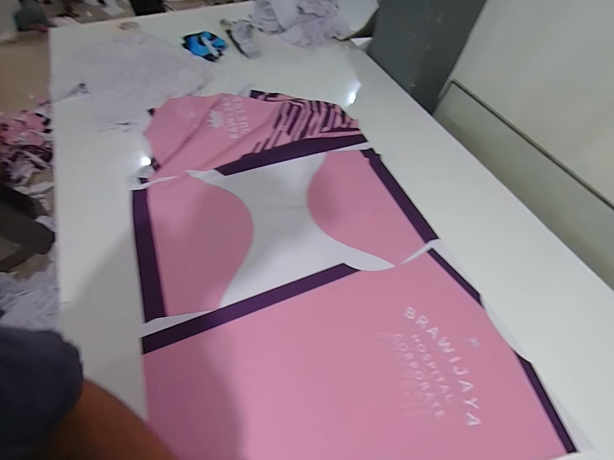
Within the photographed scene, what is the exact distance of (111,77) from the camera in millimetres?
1051

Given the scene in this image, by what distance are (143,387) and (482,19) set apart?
1361 millimetres

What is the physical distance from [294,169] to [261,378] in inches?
22.28

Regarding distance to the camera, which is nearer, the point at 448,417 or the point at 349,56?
the point at 448,417

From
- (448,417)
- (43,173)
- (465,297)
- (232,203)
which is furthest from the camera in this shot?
(43,173)

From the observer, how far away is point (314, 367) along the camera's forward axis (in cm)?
60.7

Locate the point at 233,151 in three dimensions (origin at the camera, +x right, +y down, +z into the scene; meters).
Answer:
(-0.226, -0.243, 0.853)

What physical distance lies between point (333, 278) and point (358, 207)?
0.266 m

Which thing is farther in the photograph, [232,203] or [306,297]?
[232,203]

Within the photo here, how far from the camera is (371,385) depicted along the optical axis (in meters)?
0.585

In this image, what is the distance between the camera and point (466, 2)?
85.8 cm

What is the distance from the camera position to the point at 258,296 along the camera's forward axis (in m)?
0.647

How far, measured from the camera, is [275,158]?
86.1cm

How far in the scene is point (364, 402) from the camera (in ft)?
1.883

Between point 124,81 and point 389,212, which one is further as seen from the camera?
point 124,81

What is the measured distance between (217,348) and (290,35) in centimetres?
128.4

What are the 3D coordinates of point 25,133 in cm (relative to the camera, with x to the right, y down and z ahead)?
(-202.0, -69.1, 198.3)

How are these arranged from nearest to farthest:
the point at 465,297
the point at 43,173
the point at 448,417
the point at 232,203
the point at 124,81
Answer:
the point at 448,417
the point at 465,297
the point at 232,203
the point at 124,81
the point at 43,173

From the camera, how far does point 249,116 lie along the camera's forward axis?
0.952m

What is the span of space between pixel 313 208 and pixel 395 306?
0.344m

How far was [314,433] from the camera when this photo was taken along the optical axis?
1.799ft

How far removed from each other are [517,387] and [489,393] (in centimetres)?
6.1

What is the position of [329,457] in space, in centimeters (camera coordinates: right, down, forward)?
(4.4, 43.4, 52.7)
